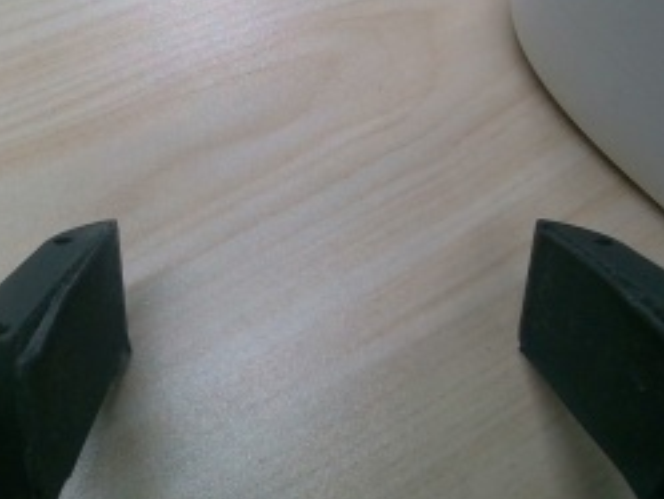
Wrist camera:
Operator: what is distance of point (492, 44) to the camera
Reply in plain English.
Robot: Around 17.0 cm.
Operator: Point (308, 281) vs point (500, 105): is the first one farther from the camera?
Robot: no
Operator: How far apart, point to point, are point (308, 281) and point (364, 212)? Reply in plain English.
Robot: I get 2.3 cm.
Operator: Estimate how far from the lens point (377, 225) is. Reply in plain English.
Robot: Depth: 14.1 cm.
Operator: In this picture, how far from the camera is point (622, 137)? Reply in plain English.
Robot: 14.9 cm or so.
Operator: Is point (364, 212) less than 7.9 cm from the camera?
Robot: no
